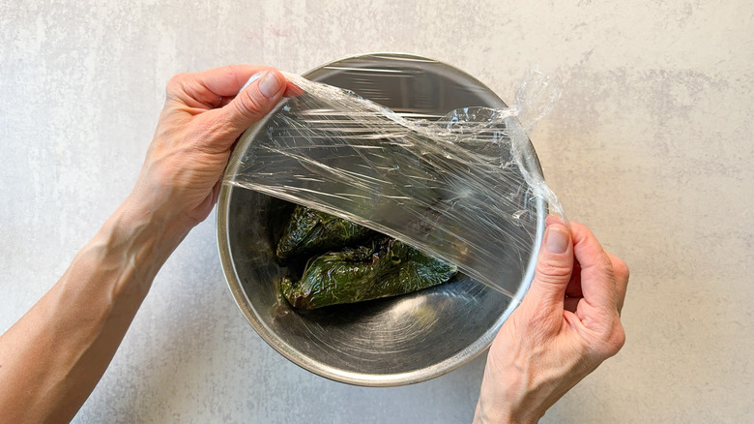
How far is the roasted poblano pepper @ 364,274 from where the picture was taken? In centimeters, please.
42.3cm from the camera.
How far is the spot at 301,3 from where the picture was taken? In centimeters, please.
48.9cm from the camera.
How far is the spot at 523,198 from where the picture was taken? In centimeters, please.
39.8cm from the camera.
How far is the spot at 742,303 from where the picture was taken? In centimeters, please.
47.2cm from the camera.
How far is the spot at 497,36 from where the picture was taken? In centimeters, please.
48.4cm from the camera.
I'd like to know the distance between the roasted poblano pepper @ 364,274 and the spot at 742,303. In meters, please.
It's about 0.322m.
